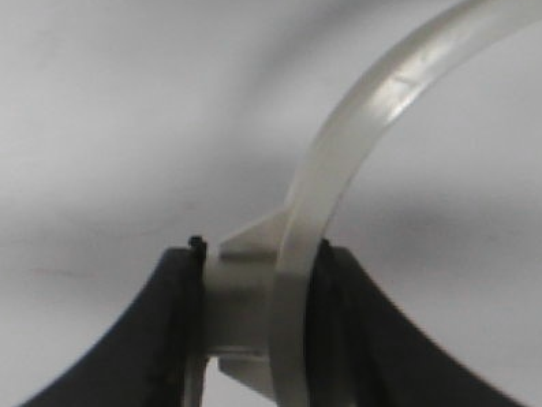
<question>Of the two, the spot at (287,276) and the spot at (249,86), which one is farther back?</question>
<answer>the spot at (249,86)</answer>
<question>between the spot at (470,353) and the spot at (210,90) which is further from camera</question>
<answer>the spot at (470,353)</answer>
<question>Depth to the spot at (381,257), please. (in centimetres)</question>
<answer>19.5 centimeters</answer>
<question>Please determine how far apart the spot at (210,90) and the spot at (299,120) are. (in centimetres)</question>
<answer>2.5 centimeters</answer>
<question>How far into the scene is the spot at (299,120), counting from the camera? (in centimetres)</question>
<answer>18.1 centimeters</answer>
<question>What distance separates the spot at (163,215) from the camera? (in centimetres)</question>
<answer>18.4 centimeters</answer>
